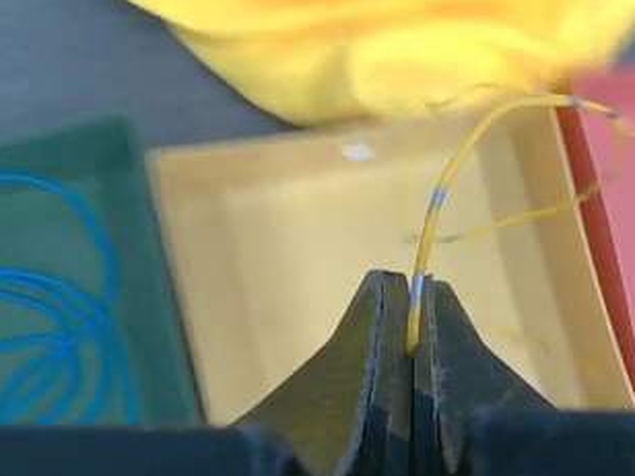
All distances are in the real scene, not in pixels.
Between point (161,227) and point (279,359), the distance is 9.3cm.
Between point (394,417) and point (161,227), the greater distance from the camera belongs to point (161,227).
Between point (411,312) and point (481,367), the distance is 2.4cm.
Point (104,64) appears at a camera distance of 42.2cm.
Measured from the camera, the closer of point (411,312) and point (279,359) is point (411,312).
